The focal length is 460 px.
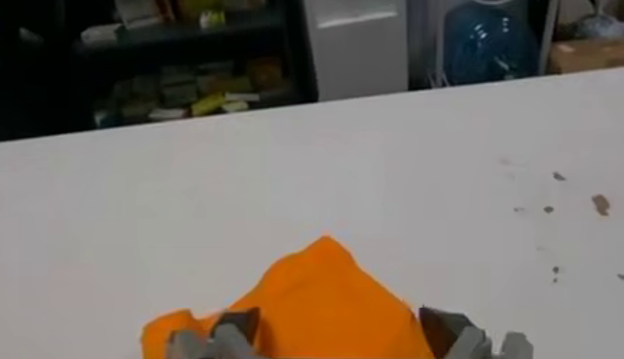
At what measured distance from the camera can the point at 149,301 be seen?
0.846ft

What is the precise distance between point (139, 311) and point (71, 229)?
0.105 meters

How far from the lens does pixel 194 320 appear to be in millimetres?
236

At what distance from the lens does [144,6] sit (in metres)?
1.604

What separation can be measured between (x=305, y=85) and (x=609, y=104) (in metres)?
1.386

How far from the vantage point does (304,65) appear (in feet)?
5.246

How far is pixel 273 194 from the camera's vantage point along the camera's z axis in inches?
12.29

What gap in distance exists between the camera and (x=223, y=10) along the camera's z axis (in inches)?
62.14

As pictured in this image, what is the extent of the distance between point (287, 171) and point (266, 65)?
5.015 feet

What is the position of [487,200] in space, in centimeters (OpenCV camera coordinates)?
(10.7, 1.3, 27.4)

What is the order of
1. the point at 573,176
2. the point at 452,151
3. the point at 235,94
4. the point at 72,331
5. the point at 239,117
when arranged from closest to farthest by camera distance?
the point at 72,331 < the point at 573,176 < the point at 452,151 < the point at 239,117 < the point at 235,94

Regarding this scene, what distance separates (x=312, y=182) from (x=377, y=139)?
6.4 cm

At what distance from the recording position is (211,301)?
0.824 ft

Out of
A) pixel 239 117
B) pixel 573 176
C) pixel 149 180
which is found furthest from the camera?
pixel 239 117

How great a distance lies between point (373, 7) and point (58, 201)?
3.974 feet

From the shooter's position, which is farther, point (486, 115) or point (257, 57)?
point (257, 57)

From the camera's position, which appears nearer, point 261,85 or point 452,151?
point 452,151

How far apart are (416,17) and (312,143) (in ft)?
4.422

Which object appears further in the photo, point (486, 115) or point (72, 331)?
point (486, 115)

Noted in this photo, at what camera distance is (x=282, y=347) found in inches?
8.76

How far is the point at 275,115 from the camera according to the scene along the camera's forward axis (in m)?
0.391

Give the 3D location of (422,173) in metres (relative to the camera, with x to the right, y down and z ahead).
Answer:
(0.074, -0.003, 0.303)

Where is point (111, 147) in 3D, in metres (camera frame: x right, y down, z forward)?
(-0.173, -0.027, 0.396)
